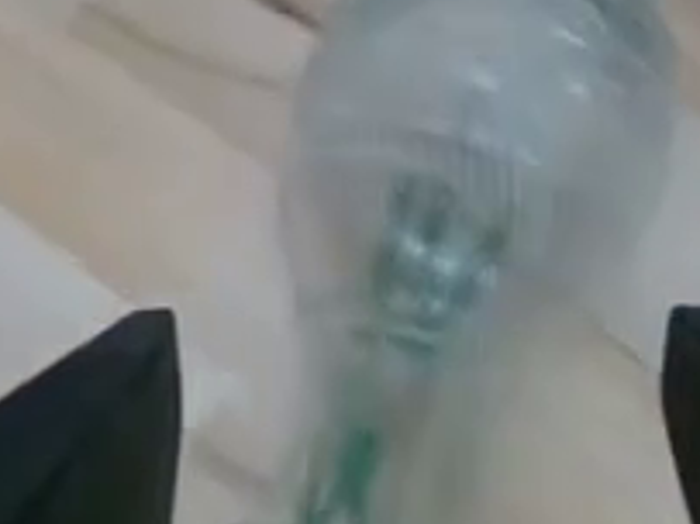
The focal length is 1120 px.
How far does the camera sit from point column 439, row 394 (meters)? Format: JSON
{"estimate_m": 0.245}
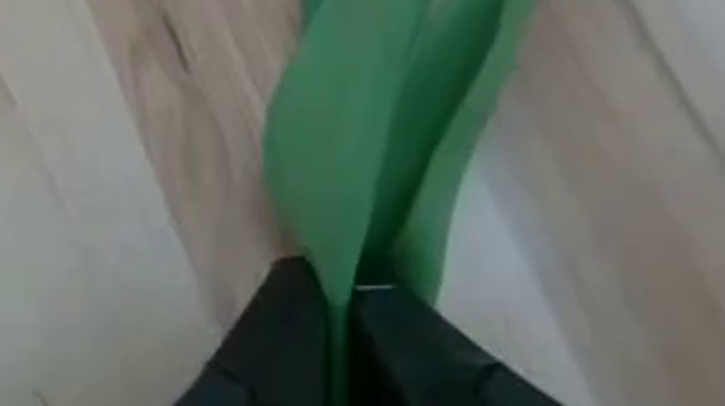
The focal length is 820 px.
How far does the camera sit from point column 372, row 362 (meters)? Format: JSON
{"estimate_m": 0.080}
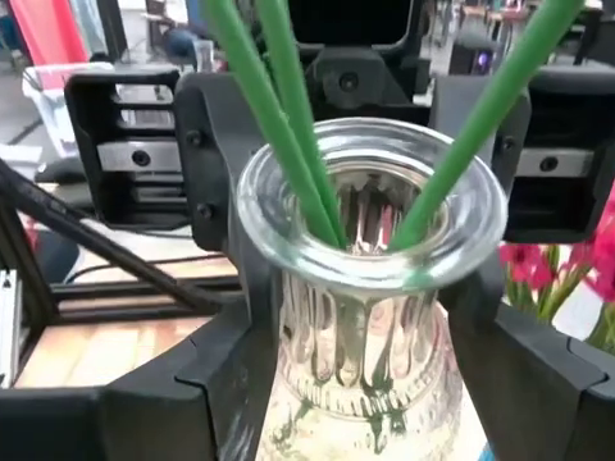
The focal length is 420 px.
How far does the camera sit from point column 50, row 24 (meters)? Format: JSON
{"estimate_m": 3.471}
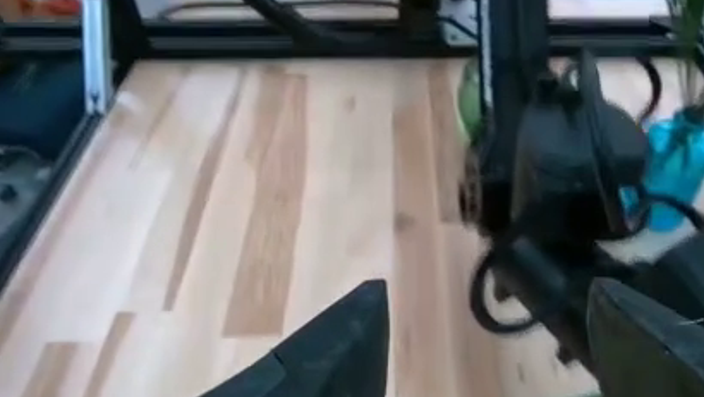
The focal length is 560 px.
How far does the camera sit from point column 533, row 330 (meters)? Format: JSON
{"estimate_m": 0.422}
